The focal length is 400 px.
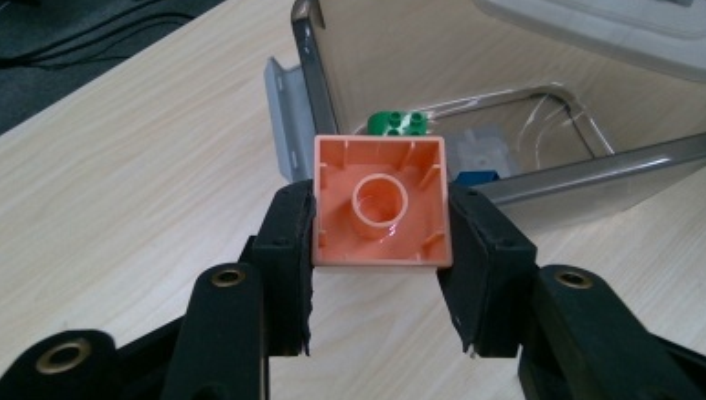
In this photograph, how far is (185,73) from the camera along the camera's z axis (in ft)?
1.250

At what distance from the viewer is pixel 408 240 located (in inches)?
4.10

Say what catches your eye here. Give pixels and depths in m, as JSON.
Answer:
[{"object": "orange toy brick", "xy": [379, 200], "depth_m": 0.113}]

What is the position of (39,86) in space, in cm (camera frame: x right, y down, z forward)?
(-103.0, -37.3, 125.9)

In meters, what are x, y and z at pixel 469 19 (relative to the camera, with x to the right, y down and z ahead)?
(0.108, -0.169, 0.370)

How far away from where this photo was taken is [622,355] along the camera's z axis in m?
0.054

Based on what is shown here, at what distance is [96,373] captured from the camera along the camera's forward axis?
0.172ft

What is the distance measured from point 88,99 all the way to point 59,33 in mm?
1352

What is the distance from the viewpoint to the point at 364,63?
319mm

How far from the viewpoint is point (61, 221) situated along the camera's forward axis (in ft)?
1.043

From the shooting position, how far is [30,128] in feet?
1.199

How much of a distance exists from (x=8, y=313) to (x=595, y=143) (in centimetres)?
46.6

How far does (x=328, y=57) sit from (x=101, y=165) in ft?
0.752

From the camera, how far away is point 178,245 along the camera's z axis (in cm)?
30.1

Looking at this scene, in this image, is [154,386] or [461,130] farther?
[461,130]

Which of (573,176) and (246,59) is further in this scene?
(246,59)

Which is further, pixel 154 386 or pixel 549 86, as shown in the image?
pixel 549 86

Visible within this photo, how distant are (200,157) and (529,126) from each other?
27.5cm
